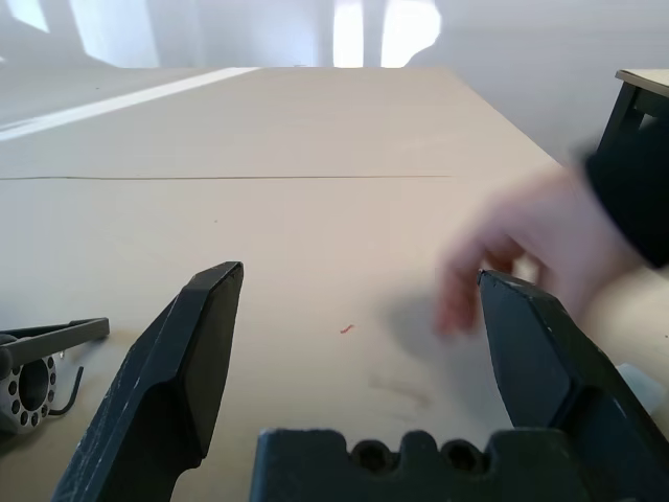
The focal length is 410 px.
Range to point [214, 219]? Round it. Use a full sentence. From the lens, point [214, 219] is about 32 centimeters away.
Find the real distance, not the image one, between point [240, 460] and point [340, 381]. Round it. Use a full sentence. The real-world distance between point [240, 460] and point [340, 381] is approximately 6 centimeters.
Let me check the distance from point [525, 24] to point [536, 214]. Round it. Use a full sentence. Measured in 3D, the distance from point [525, 24] to point [536, 214] is 82 centimeters.
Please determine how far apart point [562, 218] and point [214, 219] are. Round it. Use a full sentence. The distance separating point [562, 218] and point [214, 219] is roughly 24 centimeters.
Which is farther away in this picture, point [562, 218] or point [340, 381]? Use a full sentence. Of the two, point [562, 218] and point [340, 381], the farther is point [340, 381].
